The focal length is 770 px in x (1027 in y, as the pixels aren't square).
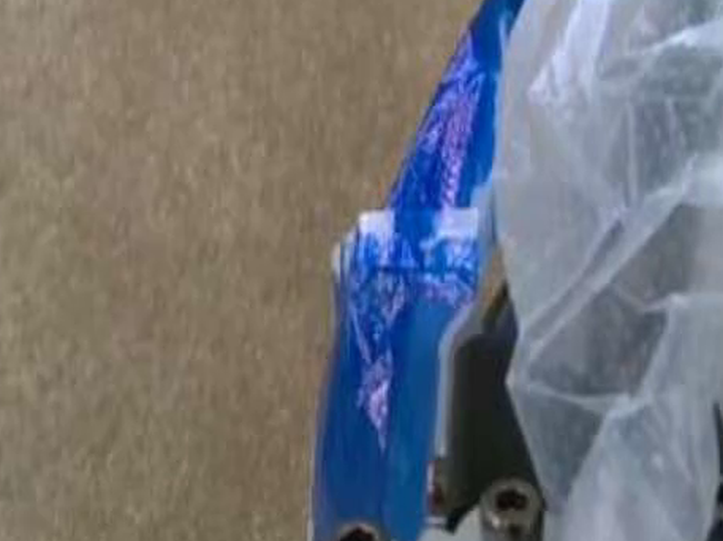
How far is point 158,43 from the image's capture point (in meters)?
0.44

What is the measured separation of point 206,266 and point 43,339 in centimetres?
7.6

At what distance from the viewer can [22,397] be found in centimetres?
37.4

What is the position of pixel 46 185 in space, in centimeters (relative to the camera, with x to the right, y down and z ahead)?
(-15.1, -3.0, 41.0)

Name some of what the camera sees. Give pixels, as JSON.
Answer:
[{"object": "crinkly liner bag", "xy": [684, 147]}]

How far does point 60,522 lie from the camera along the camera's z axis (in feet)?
1.17

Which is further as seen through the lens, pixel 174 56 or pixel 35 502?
pixel 174 56

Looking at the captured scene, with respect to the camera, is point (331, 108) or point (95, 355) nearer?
point (95, 355)

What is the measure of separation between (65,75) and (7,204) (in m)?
0.06

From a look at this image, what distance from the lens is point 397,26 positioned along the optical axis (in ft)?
1.49

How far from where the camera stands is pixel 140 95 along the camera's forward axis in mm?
430

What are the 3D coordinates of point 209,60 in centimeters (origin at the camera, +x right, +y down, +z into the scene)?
(-7.9, -8.4, 43.9)

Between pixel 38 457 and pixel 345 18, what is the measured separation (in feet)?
0.76

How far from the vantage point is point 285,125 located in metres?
0.43

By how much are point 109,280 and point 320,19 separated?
0.16 meters

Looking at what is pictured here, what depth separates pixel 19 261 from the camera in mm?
396

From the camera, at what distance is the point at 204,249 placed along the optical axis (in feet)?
1.32
